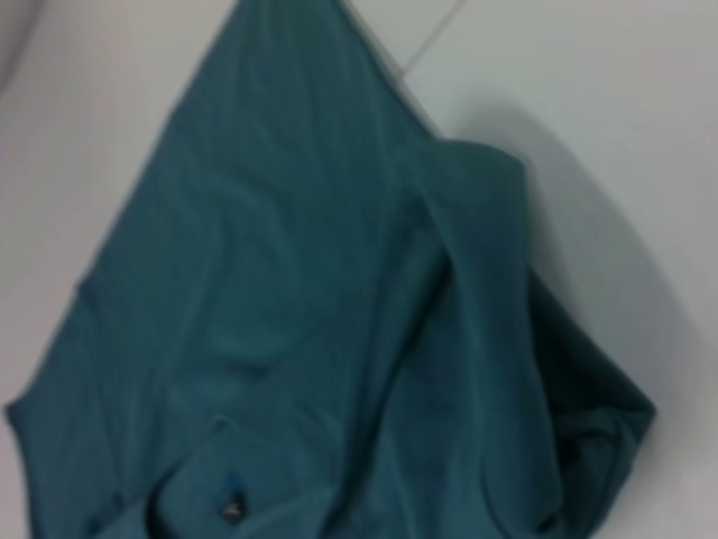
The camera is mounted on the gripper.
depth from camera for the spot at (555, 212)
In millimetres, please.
267 millimeters

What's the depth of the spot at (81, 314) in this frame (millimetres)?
584 millimeters

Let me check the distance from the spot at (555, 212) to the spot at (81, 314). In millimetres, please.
452 millimeters

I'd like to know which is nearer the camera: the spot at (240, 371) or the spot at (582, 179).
the spot at (582, 179)

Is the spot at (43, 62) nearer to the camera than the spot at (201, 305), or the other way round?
the spot at (201, 305)

